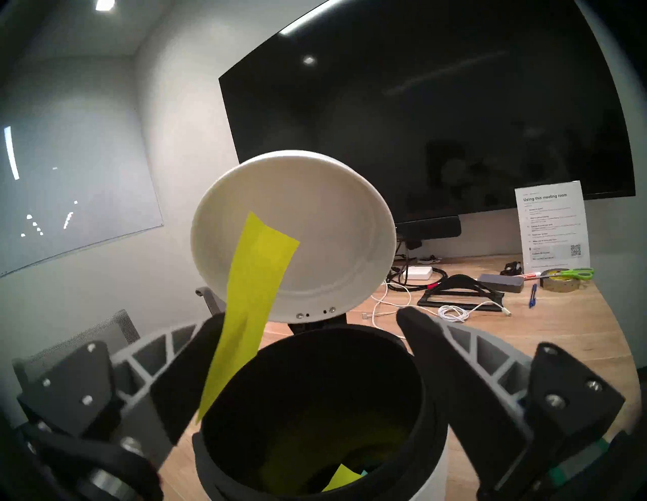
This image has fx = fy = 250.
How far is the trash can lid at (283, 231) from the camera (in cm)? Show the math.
Real size ≈ 17.3 cm
Edge pixels: (203, 196), (385, 276)
Size in pixels = √((385 - 203)² + (276 - 196)²) = 199 px
Distance = focal length · real size / size in pixels = 250 · 17.3 / 199 = 21.7 cm
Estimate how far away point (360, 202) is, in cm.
20.5
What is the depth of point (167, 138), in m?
1.90
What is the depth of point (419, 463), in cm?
9.8
